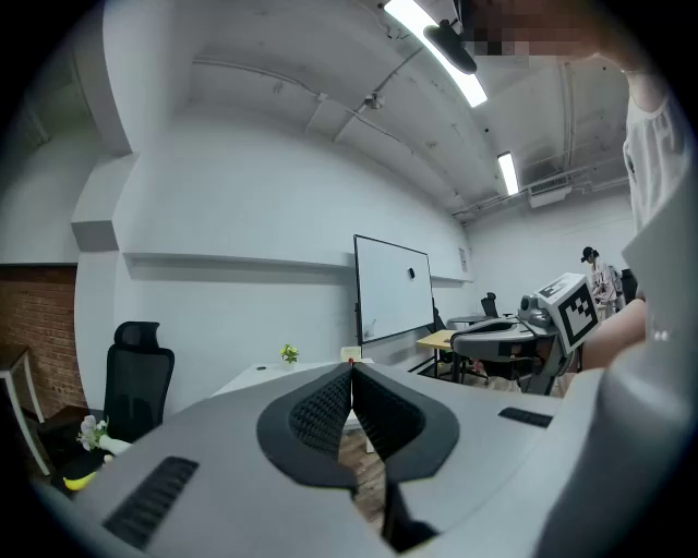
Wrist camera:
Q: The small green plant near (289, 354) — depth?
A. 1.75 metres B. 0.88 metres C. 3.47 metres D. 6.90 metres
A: B
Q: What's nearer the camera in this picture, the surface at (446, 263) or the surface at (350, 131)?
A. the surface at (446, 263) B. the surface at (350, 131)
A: B
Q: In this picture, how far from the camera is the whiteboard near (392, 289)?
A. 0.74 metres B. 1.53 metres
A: B
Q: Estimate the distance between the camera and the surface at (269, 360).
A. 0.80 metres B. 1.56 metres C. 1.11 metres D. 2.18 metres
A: C
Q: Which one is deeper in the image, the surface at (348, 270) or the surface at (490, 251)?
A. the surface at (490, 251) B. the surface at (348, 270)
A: A
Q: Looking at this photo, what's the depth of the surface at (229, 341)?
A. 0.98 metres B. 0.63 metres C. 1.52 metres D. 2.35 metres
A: A
